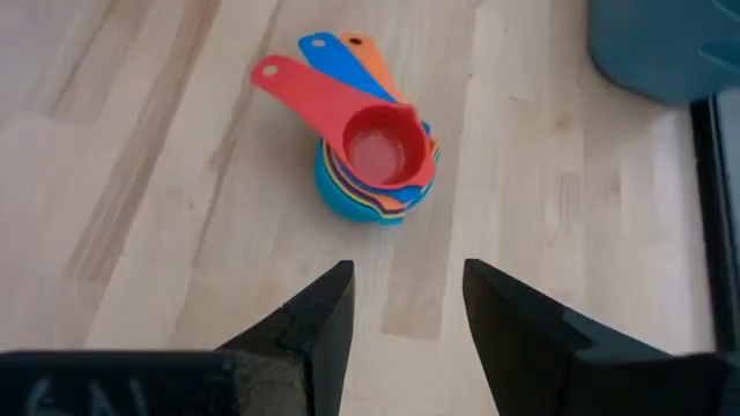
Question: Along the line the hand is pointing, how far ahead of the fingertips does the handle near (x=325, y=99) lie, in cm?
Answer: About 15.5 centimetres along the axis.

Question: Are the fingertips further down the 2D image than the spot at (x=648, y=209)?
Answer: Yes.

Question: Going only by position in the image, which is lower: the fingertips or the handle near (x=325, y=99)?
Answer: In the image, the fingertips appear lower than the handle near (x=325, y=99).

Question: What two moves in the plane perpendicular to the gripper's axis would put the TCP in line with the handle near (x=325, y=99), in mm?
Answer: Move 41 millimetres to the left and 38 millimetres up.

